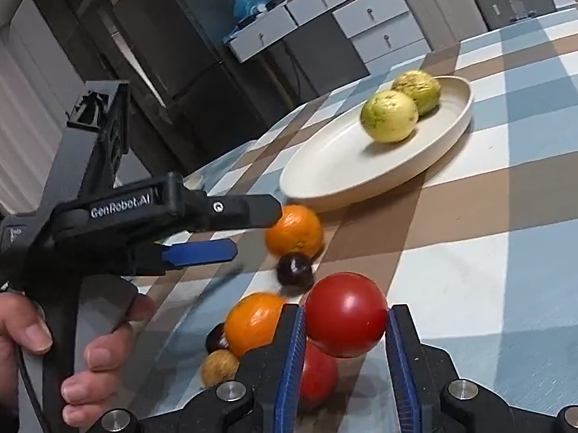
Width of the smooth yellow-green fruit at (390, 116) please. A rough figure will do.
roughly 5 centimeters
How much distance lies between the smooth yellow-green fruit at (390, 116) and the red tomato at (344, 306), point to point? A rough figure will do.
roughly 24 centimeters
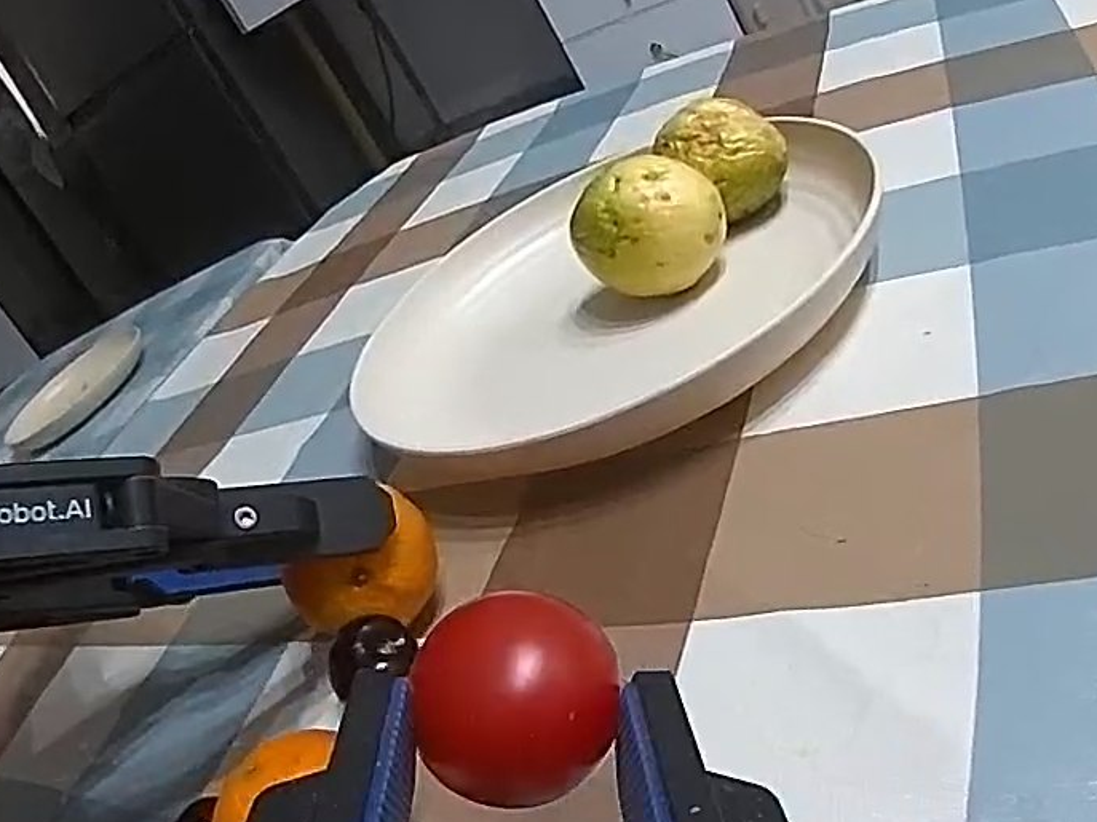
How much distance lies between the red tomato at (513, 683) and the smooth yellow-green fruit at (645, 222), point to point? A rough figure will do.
roughly 22 centimeters
